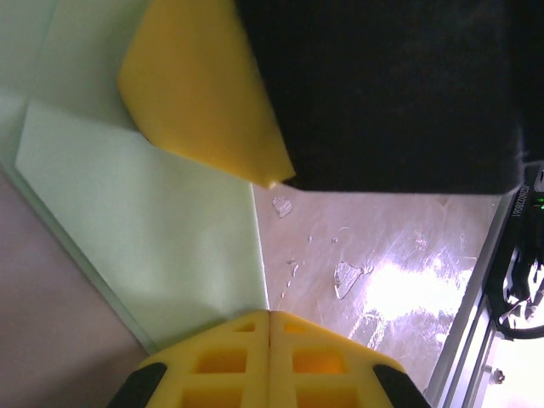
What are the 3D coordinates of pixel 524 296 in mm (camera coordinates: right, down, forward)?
(203, 70, 260)

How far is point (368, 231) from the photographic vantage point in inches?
5.28

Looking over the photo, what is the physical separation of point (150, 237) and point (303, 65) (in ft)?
0.171

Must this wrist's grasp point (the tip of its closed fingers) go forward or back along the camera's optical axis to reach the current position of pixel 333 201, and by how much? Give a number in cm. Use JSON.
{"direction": "forward", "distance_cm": 2.5}

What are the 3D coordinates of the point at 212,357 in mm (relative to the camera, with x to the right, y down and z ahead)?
(-12, 32, 72)

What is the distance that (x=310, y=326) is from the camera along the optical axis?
0.081 meters

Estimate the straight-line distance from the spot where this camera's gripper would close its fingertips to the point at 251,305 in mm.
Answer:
8

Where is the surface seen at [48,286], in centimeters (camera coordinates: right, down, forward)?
(-4.1, 1.5, 6.2)

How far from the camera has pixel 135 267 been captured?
7.3 cm

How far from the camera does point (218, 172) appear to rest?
8.6 centimetres

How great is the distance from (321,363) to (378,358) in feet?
0.042

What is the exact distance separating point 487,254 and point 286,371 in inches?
9.37

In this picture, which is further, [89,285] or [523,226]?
[523,226]

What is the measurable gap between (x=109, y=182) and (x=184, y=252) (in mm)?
24

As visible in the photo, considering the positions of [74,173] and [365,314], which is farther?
[365,314]

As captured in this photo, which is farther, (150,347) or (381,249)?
(381,249)

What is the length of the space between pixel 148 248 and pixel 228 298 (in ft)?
0.087

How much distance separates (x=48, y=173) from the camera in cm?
6.2

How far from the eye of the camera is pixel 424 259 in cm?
17.0

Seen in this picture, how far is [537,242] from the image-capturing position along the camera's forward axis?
270mm

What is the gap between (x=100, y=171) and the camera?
0.068 metres

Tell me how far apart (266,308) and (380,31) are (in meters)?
0.080

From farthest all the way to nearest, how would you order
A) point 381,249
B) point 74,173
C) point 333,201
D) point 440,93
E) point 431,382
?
1. point 431,382
2. point 381,249
3. point 333,201
4. point 74,173
5. point 440,93

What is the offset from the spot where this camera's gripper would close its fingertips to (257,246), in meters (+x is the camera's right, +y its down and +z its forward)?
(-0.003, -0.023, 0.002)

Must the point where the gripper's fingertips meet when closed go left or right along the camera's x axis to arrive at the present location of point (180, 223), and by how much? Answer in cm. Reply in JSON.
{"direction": "left", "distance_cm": 2.1}

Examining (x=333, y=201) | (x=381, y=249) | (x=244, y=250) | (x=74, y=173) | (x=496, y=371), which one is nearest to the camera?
(x=74, y=173)

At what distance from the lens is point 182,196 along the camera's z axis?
8.0cm
